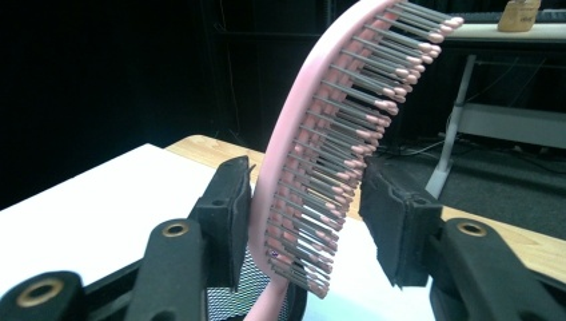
### For my depth test, please say which of the spot at pixel (438, 265) and the spot at pixel (473, 161) is the farther object.
The spot at pixel (473, 161)

### Compute the depth of the spot at pixel (232, 36) in camera coordinates. [mm] A rough figure will do.
1187 mm

### Tell which is farther away: the spot at pixel (357, 42) or the spot at pixel (561, 195).
The spot at pixel (561, 195)

### Nearer to camera: the spot at pixel (192, 78), or the spot at pixel (337, 191)?
The spot at pixel (337, 191)

### I'd like to know the distance between the spot at pixel (438, 265) and the spot at pixel (473, 161). [mm] A rough figure will do.
1869 mm

